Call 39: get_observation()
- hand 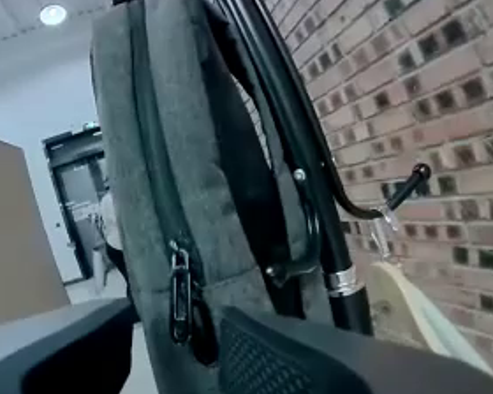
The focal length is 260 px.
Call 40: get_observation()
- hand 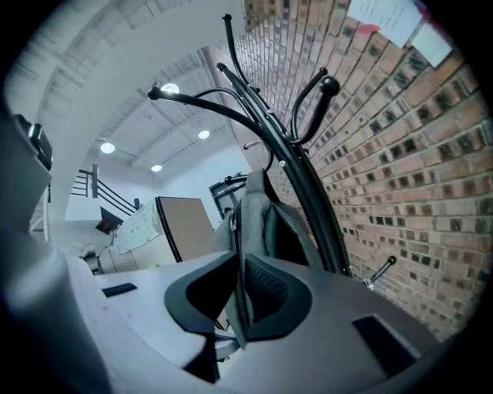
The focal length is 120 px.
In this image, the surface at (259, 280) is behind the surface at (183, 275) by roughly 20 millimetres.
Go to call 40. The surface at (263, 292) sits 74 millimetres from the camera.
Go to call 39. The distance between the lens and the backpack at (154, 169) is 118 millimetres.
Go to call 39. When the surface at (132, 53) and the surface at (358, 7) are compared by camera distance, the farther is the surface at (358, 7).
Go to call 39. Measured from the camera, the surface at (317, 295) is 236 millimetres away.
